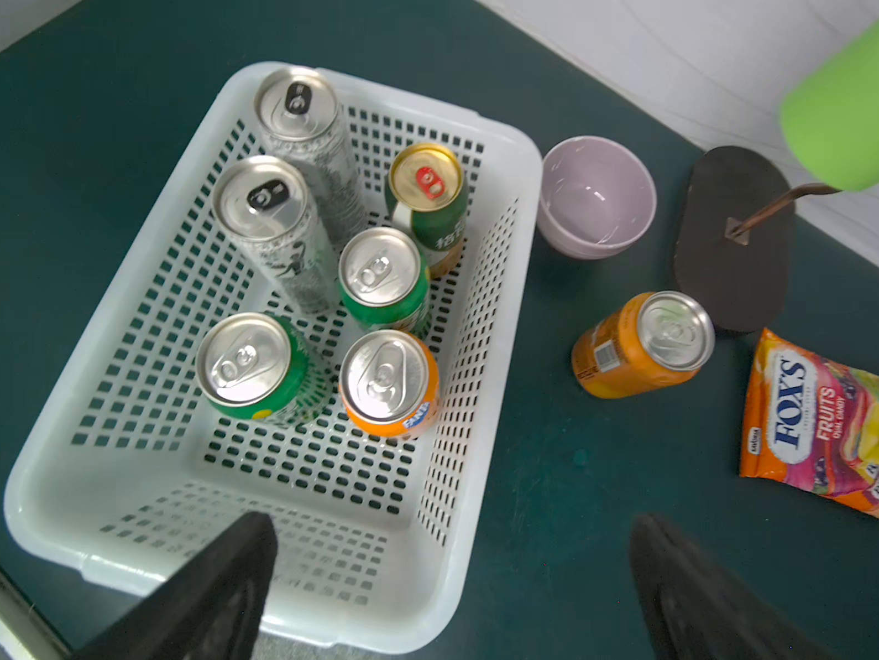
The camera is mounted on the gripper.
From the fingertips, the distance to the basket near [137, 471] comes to 29 cm.
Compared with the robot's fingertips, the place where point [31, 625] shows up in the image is lower.
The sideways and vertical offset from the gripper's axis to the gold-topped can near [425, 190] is 2 cm to the left and 5 cm up.
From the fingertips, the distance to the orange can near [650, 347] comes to 23 cm.
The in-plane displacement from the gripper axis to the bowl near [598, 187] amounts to 16 cm to the right and 3 cm up.
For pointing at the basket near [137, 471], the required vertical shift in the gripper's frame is down.
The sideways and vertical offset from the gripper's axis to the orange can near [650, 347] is 15 cm to the right and 4 cm down.
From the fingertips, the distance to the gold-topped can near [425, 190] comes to 23 cm.
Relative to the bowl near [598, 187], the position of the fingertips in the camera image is lower.
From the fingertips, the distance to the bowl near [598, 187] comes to 40 cm.
